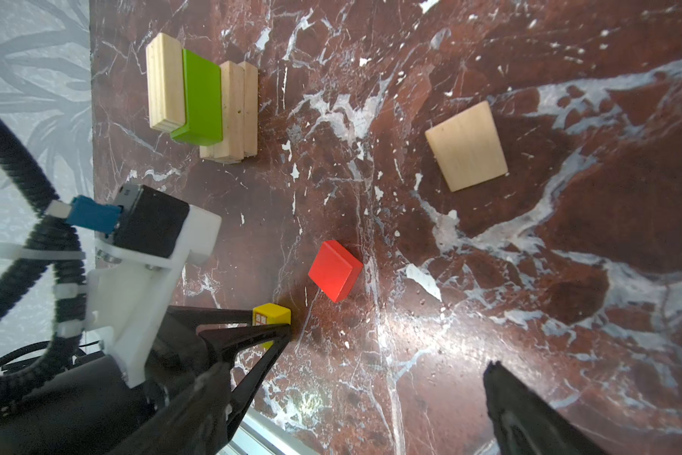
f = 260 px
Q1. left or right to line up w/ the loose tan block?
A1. Right

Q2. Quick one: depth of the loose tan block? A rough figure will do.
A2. 5 inches

